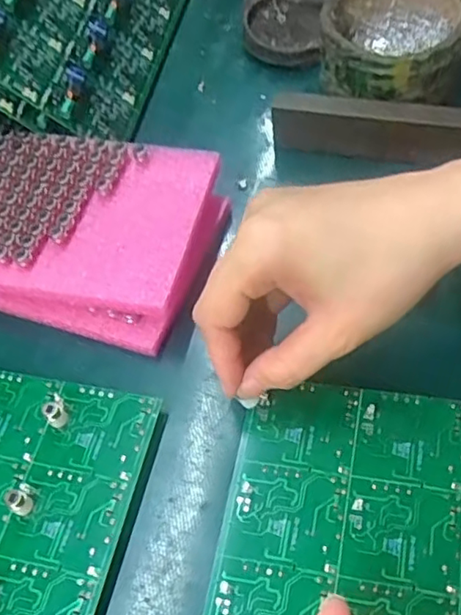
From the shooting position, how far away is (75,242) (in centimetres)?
33.8

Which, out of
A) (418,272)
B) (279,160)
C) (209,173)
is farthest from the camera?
(279,160)

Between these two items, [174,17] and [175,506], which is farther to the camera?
[174,17]

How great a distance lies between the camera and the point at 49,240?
336 mm

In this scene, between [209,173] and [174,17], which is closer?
[209,173]

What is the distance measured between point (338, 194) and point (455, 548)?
6.20 inches

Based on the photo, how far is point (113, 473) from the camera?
276 mm

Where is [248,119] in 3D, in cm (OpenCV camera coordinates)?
(1.3, -12.2, 42.4)

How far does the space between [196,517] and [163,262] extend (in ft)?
0.442

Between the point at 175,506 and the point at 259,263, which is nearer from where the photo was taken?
the point at 259,263

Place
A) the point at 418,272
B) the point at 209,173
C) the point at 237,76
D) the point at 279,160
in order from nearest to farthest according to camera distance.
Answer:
the point at 418,272
the point at 209,173
the point at 279,160
the point at 237,76

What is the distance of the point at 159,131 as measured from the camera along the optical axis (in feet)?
1.422

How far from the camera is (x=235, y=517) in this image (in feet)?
0.839

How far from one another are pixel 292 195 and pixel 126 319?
12.2 centimetres

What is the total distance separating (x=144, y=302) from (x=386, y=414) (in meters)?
0.134

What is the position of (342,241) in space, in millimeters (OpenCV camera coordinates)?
(44, -24, 234)

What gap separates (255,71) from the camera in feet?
1.482

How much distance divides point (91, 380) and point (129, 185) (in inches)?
4.56

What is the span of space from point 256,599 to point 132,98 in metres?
0.337

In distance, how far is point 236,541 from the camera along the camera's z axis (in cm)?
24.9

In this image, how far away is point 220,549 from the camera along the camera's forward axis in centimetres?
24.8

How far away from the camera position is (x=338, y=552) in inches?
9.46

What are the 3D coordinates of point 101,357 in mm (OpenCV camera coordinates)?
(-71, 30, 327)
